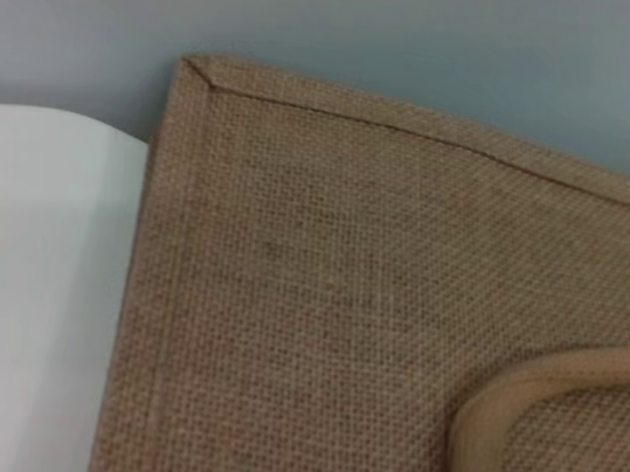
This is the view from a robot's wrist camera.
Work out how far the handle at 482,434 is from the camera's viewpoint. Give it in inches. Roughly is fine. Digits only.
8
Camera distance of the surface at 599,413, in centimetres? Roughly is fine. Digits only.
21
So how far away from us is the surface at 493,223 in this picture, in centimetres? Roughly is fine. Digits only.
24
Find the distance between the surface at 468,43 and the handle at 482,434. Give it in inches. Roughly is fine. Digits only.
5
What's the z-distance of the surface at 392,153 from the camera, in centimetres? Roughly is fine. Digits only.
25
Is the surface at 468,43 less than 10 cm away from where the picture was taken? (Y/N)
N
